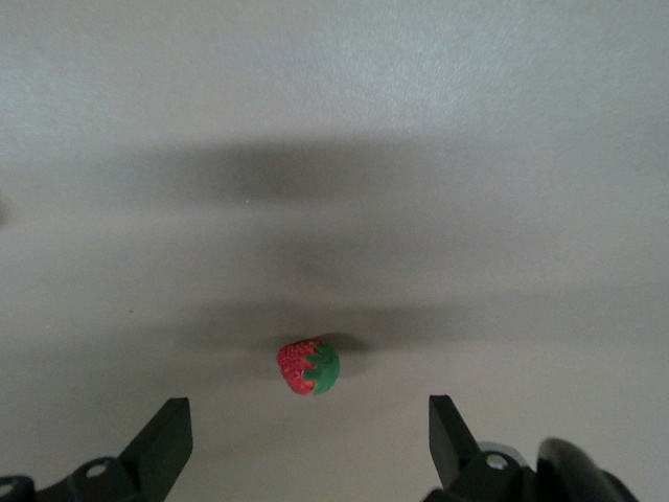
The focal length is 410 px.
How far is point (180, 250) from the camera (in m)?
0.229
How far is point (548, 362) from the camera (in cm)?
23.9
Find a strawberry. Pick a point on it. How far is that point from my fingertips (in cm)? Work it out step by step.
Where the fingertips would meet: at (310, 400), depth ~ 16.4 cm
Strawberry: at (307, 361), depth ~ 22.9 cm
Ahead = object depth - fingertip depth = 22.9 - 16.4 = 6.5 cm
Right of the fingertips ~ -0.6 cm
Down from the fingertips ~ 0.2 cm
Distance = sqrt(ahead**2 + right**2 + down**2) = sqrt(6.5**2 + (-0.6)**2 + 0.2**2) = 6.5 cm
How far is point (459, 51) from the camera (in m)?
0.188
